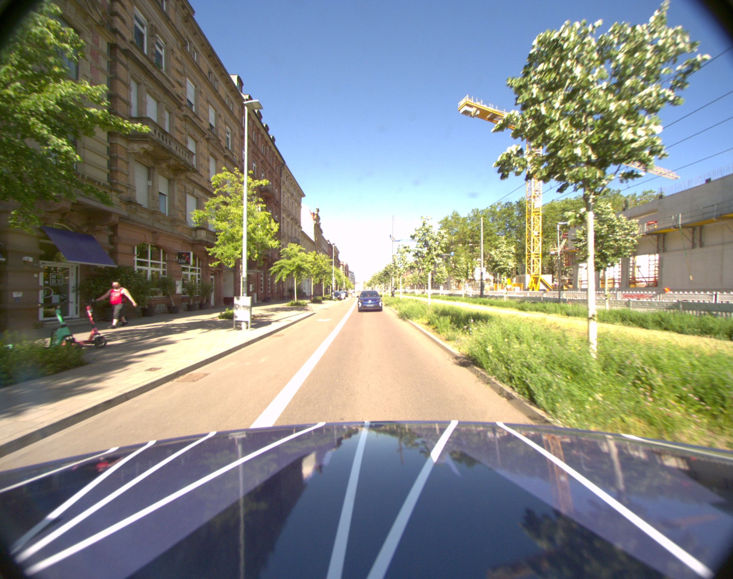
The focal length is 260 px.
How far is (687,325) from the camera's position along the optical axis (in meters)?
9.61

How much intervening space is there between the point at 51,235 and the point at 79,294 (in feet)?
8.03

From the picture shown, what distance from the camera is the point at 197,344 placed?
774 centimetres

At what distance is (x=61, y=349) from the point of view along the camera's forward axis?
5.49m

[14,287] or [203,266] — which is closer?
[14,287]

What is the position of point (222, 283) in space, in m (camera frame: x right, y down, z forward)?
(-11.39, -0.65, 20.18)

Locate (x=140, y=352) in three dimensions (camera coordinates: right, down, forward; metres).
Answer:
(-5.80, 1.55, 6.58)

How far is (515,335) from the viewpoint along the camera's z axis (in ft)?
15.6

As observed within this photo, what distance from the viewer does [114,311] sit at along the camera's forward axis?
9.11 metres

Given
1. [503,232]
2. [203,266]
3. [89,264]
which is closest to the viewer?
[89,264]

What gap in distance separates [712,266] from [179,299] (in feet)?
137

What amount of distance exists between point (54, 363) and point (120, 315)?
230 inches

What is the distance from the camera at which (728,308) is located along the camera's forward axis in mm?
10054

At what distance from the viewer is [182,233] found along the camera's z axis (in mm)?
16045

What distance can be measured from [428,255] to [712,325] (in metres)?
10.5

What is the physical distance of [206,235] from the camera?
688 inches

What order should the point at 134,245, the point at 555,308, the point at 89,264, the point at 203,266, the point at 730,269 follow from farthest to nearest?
the point at 730,269 > the point at 203,266 > the point at 555,308 > the point at 134,245 > the point at 89,264

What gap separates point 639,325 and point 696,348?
455 centimetres

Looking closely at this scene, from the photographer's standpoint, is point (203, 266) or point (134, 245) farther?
point (203, 266)

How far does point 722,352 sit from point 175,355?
1388cm

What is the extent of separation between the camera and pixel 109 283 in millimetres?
10665

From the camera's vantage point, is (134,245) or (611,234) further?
(611,234)

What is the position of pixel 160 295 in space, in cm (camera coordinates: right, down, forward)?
(-1148, 19, 1427)
